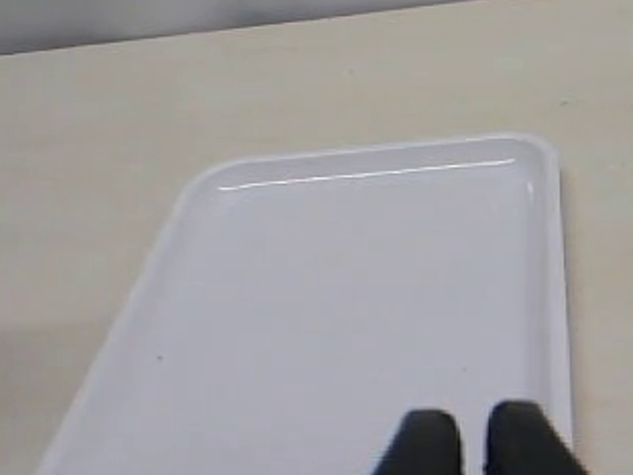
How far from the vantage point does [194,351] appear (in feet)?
1.447

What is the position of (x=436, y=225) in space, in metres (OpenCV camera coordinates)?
(0.058, -0.006, 0.482)

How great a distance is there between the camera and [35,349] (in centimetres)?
46.8

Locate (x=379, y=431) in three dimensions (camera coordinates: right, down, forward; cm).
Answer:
(2.4, 7.3, 38.0)

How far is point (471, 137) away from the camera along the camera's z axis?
0.525 metres

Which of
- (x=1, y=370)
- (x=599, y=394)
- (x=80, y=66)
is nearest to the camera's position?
(x=599, y=394)

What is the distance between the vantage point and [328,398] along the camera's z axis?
40.0 centimetres

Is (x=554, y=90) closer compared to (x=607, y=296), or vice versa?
(x=607, y=296)

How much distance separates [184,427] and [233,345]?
48 millimetres

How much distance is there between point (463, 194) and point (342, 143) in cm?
9.8

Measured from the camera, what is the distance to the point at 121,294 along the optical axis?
1.611 ft

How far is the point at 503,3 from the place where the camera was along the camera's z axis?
69.3 cm

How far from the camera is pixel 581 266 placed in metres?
0.436

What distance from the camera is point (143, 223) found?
0.542 meters

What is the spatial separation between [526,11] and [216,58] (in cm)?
21.5

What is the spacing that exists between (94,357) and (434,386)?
156 mm

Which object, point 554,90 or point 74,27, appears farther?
point 74,27

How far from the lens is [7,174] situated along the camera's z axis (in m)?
0.618

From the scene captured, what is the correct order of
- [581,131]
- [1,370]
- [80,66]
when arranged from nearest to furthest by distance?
[1,370] → [581,131] → [80,66]

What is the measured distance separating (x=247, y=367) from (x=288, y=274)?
0.209 feet

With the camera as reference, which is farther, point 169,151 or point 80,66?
point 80,66

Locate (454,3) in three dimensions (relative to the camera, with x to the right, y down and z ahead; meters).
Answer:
(0.098, -0.166, 0.708)

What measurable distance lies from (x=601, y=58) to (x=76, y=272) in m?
0.327
